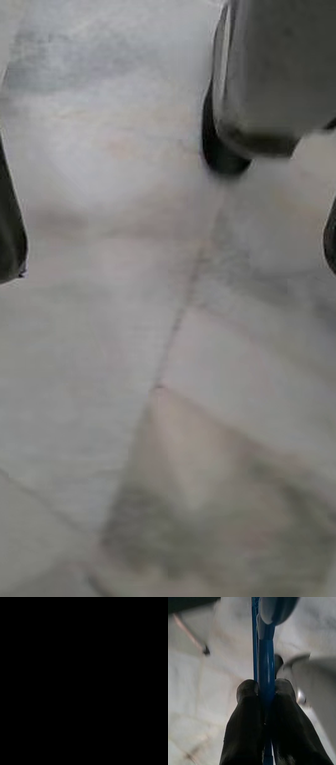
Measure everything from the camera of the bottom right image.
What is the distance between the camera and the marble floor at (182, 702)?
I'd estimate 66.4 cm.
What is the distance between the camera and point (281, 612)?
I'd estimate 6.5 cm.
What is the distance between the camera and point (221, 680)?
I'd estimate 62.1 cm.
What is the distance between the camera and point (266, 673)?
I'd estimate 7.4 cm.
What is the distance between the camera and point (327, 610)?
I'd estimate 54.8 cm.
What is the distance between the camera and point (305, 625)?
I'd estimate 55.8 cm.
